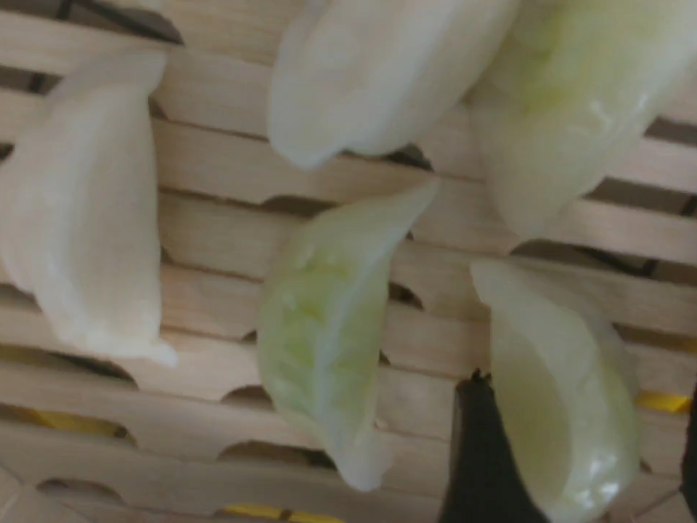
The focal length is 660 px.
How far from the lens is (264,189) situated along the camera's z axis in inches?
5.06

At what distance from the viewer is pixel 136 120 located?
0.368ft

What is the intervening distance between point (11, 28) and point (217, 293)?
61mm

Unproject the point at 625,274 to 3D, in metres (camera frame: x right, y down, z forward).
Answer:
(0.056, 0.003, 0.135)

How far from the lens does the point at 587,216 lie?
131 mm

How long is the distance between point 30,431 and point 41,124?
6.7cm

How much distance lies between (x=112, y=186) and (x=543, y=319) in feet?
0.257

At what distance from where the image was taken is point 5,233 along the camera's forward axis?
4.14 inches

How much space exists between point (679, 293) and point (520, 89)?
0.058 meters

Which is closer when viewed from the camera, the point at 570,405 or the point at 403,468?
the point at 570,405

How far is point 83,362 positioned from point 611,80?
0.112 m

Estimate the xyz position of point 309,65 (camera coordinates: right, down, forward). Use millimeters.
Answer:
(-6, -30, 103)

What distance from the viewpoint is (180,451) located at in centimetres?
14.0

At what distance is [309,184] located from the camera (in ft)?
0.422

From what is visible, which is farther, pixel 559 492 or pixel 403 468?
pixel 403 468

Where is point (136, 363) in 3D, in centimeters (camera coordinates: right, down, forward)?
(-4.4, 2.1, 13.6)

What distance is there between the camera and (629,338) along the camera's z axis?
0.455ft

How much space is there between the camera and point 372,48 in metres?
0.101

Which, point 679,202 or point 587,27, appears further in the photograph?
point 679,202

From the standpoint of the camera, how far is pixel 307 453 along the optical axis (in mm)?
144

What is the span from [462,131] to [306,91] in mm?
37
